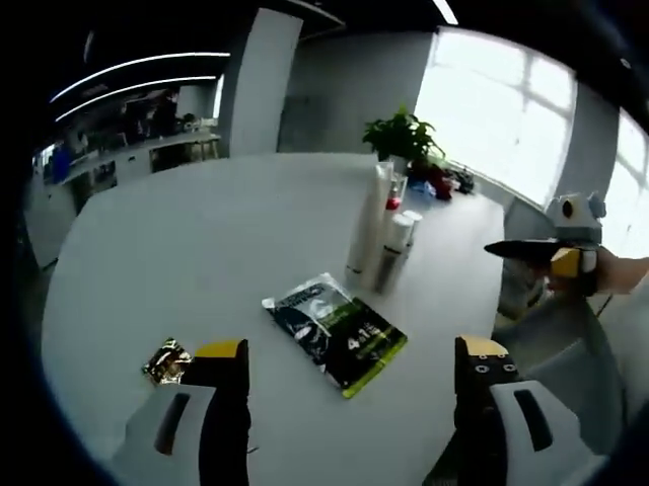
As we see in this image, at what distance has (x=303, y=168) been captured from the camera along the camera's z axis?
0.863 metres

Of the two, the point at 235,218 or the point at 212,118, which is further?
the point at 212,118

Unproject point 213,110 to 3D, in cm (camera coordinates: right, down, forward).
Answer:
(-334.0, -349.7, 378.9)

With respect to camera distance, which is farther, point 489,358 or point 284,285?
point 284,285

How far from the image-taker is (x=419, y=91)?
5.869 ft

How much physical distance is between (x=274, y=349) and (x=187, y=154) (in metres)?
3.356

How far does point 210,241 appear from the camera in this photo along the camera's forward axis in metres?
0.337

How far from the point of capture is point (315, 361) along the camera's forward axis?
0.205 m

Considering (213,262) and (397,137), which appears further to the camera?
(397,137)

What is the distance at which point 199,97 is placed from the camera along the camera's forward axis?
3.400 meters

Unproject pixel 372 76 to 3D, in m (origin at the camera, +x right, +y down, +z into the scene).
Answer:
(0.327, -2.115, 1.979)

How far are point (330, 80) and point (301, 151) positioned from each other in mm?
1190

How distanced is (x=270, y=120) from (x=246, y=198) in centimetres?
245.4

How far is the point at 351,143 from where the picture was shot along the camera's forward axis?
2.544 m

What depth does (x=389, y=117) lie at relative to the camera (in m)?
2.125

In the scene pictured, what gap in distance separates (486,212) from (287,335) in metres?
1.182

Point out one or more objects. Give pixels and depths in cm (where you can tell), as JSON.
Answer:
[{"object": "smaller bottles", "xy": [394, 243], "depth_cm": 26.9}, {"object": "white tube", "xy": [367, 220], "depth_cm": 25.7}, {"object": "small gold foil packet", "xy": [166, 360]}, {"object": "desk", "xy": [203, 243], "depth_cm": 32.6}, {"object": "dark green sachet", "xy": [336, 331], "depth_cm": 24.3}, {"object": "potted plant", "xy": [402, 134], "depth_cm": 84.6}]

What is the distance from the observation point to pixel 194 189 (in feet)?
1.665
